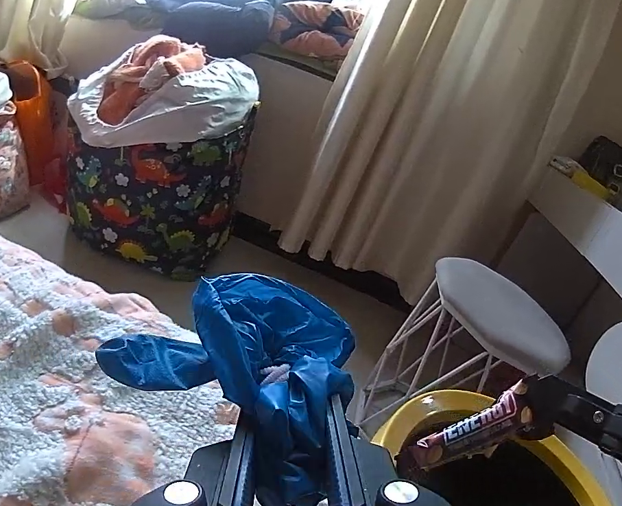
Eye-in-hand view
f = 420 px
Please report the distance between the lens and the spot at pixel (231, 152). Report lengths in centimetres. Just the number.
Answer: 107.6
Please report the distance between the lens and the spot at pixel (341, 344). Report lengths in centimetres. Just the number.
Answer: 13.5
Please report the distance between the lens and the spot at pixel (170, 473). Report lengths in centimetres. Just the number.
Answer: 19.3
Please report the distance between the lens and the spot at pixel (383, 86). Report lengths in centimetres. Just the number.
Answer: 110.7
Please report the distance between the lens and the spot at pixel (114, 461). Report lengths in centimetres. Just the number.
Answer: 18.2
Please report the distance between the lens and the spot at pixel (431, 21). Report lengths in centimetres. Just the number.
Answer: 102.1
